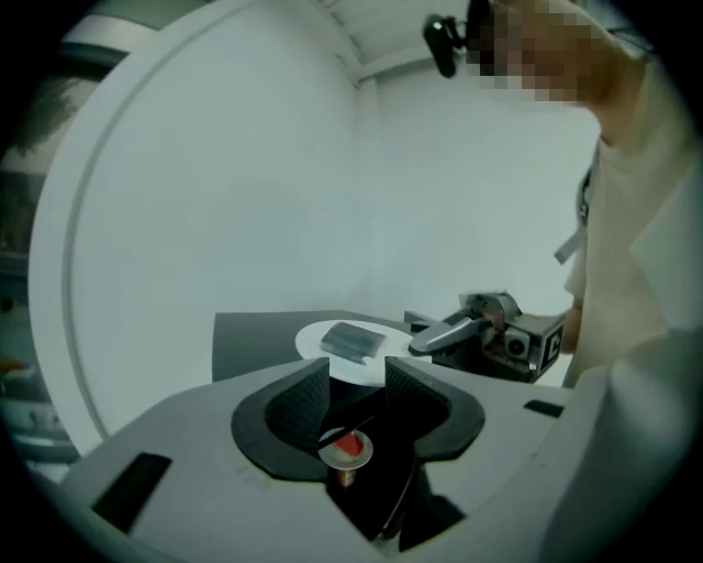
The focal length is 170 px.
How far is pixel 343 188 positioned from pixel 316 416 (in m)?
0.82

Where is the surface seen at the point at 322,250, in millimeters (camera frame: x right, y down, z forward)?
(-122, -116, 648)

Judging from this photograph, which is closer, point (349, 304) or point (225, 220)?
point (225, 220)

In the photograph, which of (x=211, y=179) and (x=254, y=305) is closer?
(x=211, y=179)

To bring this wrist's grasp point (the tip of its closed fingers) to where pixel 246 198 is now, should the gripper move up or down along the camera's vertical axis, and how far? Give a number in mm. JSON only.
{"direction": "up", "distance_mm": 286}

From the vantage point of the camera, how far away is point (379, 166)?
2.557ft

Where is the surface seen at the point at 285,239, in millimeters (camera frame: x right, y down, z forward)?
(-226, -133, 520)

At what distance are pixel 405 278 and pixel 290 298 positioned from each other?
48.2 cm

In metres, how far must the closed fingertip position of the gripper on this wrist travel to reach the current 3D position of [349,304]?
0.68

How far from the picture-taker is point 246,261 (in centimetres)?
42.3

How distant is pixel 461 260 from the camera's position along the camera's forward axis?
610 mm

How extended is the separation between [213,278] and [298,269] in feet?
0.90

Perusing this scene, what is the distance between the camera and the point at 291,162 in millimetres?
511

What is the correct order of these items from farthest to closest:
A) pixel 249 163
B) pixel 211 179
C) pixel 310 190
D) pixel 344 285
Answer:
pixel 344 285 > pixel 310 190 > pixel 249 163 > pixel 211 179

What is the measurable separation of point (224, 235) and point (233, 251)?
0.05 metres

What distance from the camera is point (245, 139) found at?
0.36 metres

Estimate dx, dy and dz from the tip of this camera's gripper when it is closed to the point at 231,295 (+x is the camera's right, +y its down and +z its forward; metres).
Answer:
(-0.338, -0.010, 0.280)

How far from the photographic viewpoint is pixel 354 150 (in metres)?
0.78

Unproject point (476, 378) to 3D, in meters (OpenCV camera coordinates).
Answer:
(0.061, 0.049, 0.063)

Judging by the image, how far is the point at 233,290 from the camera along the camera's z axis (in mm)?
395

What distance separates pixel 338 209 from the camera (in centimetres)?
71.0

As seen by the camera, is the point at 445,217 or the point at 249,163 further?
the point at 445,217

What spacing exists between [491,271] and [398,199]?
522 millimetres

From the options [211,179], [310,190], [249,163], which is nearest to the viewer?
[211,179]

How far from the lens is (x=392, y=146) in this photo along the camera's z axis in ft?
2.47

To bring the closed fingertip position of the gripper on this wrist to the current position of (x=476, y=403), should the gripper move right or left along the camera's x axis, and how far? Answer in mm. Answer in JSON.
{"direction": "right", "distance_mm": 40}

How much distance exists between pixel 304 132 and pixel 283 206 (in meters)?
0.36
